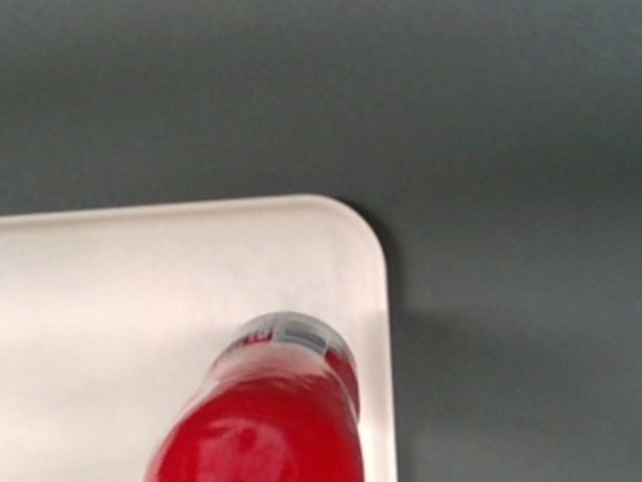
Q1. What's the depth to point (575, 419), in mm?
A1. 342mm

Q2. Depth reading at point (439, 89), in mm?
A2. 342mm

Q3. What's the distance from my viewpoint to point (83, 177), in mm?
A3. 352mm

Q4. What depth would a depth sensor at the camera report for point (241, 303), in mm?
A4. 347mm

Q5. Compute the norm of the vector from point (317, 299) to point (527, 299). Answer in mm.
A5. 92mm

